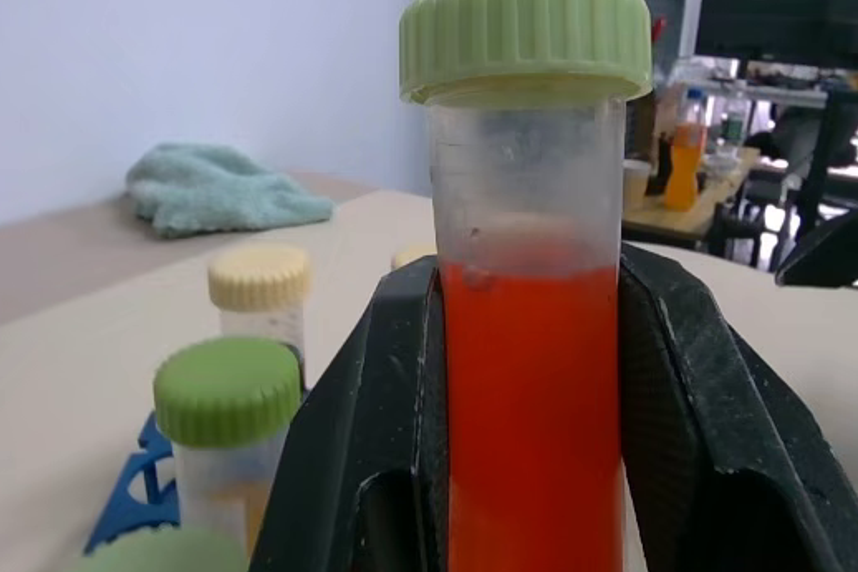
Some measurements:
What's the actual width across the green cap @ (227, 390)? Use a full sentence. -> Side to side, the width of the green cap @ (227, 390) is about 3 cm.
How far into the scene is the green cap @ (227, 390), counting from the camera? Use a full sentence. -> The green cap @ (227, 390) has a depth from the camera of 15 cm.
